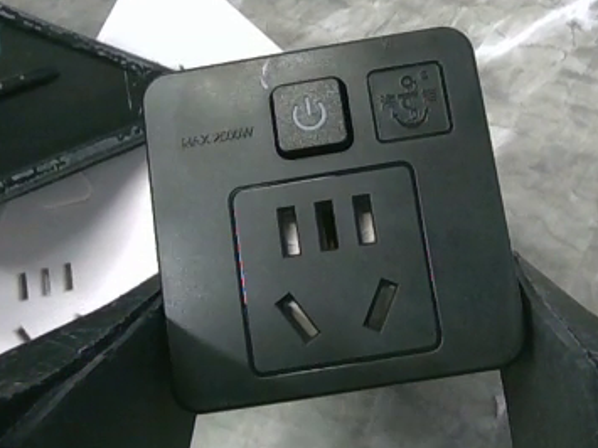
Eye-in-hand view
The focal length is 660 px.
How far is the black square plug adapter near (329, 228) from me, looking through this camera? Its depth is about 11.5cm.
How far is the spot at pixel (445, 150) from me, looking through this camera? Its depth is about 11.2cm.
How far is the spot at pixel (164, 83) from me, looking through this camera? Its depth is about 11.9cm.
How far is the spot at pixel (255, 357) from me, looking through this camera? Its depth is about 11.2cm.
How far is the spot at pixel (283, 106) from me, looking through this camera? Its depth is about 11.3cm.
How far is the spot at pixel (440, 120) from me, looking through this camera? Its depth is about 11.2cm.
